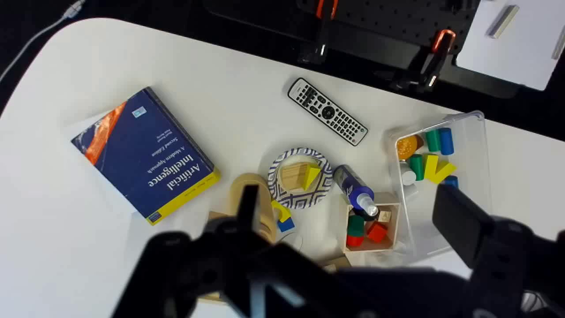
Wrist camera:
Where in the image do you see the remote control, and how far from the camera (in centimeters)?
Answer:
x=328, y=111, 72.1 cm
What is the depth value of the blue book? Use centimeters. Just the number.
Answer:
67.3
